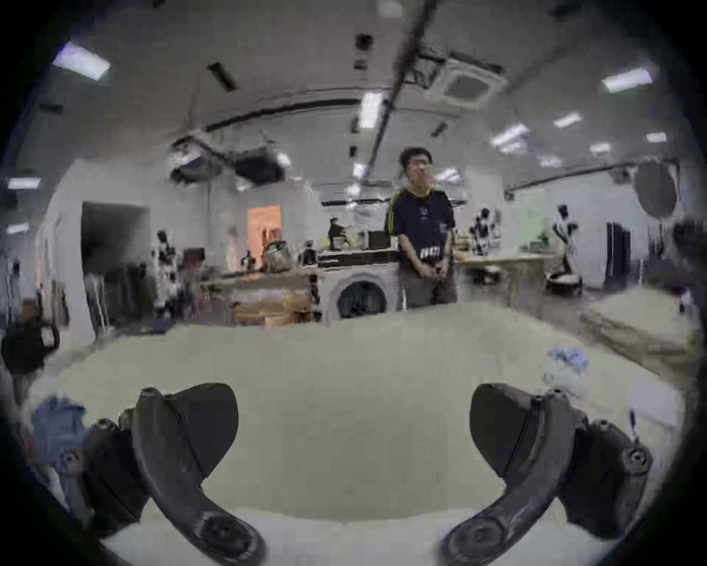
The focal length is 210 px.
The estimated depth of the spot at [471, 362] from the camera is 46 centimeters.
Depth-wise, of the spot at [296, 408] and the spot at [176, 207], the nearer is the spot at [296, 408].
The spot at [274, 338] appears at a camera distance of 79 centimeters.
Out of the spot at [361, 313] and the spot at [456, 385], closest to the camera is the spot at [456, 385].
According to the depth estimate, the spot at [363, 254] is 138 centimeters from the camera.
